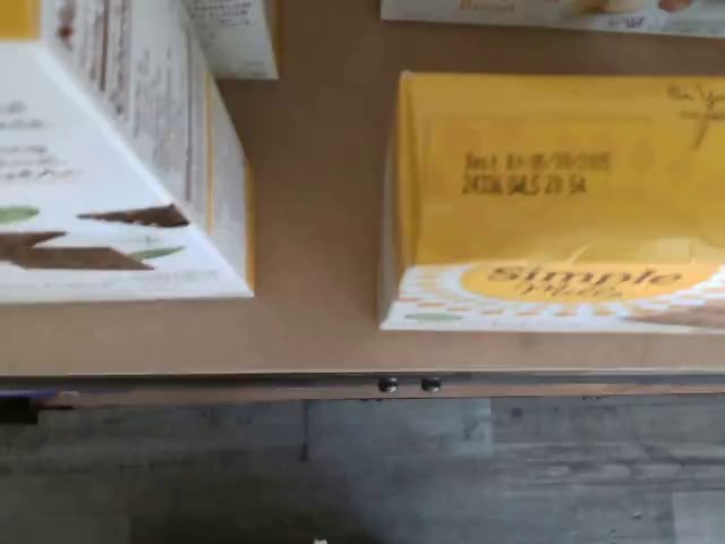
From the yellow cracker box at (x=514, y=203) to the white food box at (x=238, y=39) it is 0.161 m.
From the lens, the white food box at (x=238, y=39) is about 0.263 m away.
